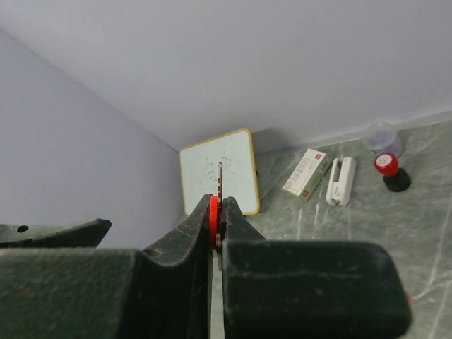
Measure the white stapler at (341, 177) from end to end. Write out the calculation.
True span ≈ 10.1 cm
Endpoints: (336, 204), (345, 157)
Span in pixels = √((345 - 336)² + (204 - 157)²) = 48 px
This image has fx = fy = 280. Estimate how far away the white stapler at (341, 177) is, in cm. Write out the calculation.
Depth = focal length · true span / span in pixels = 280 · 10.1 / 48 = 58.9 cm
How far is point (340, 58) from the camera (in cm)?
50.2
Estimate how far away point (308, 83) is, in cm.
57.4
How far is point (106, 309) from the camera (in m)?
0.030
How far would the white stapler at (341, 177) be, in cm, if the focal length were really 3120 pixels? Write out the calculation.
Depth = focal length · true span / span in pixels = 3120 · 10.1 / 48 = 656.5 cm
